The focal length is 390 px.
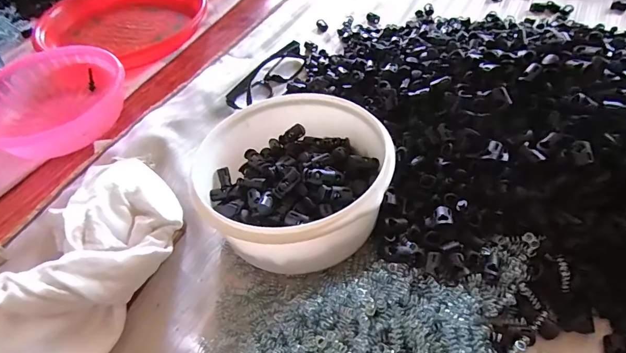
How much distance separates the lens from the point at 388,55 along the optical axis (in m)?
0.414

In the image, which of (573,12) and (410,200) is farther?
(573,12)

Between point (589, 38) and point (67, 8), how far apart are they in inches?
30.59

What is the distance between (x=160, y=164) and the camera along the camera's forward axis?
1.373 feet

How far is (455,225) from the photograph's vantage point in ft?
0.979

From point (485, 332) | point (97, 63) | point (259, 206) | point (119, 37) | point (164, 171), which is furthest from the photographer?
point (119, 37)

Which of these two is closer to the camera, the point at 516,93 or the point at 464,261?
the point at 464,261

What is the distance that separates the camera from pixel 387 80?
38.5 cm

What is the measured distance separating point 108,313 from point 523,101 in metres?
0.375

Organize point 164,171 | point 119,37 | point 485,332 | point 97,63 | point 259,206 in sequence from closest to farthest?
point 485,332
point 259,206
point 164,171
point 97,63
point 119,37

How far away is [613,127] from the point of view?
0.978 ft

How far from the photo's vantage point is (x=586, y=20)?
54.5cm

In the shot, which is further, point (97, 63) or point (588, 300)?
point (97, 63)

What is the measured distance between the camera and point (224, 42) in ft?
1.933

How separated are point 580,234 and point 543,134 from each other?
0.080 meters

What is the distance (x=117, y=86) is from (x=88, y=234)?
8.96 inches

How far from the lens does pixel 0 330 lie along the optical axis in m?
0.268

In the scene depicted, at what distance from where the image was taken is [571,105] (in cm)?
30.9

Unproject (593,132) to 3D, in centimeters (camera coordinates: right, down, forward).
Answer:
(21.4, -3.3, 29.8)

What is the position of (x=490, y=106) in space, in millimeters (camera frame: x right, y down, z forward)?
(149, -59, 327)

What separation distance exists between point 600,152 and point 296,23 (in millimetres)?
444

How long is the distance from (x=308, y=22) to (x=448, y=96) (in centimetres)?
32.4

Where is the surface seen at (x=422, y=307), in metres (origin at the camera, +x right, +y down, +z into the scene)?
(0.077, 0.093, 0.275)
